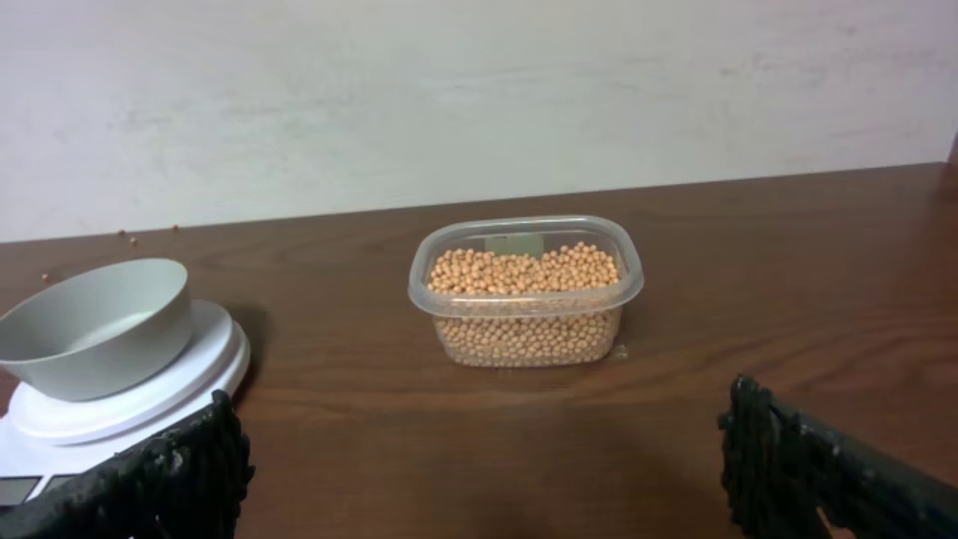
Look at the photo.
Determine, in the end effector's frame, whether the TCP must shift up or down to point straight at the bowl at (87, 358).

To aim directly at the bowl at (87, 358), the end effector must shift, in its own frame, down.

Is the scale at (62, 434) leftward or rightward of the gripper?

Going by the photo, left.

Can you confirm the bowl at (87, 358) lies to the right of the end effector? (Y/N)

N

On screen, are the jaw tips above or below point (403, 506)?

In the picture, the jaw tips are above point (403, 506).

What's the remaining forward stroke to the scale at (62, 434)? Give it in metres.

0.150 m ahead.

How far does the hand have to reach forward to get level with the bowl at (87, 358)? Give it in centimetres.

16.3 cm from the fingertips.

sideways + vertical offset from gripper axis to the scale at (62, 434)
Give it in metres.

The gripper should go 0.251 m left and 0.143 m down.

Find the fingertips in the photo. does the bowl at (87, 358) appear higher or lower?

The bowl at (87, 358) is higher in the photo.

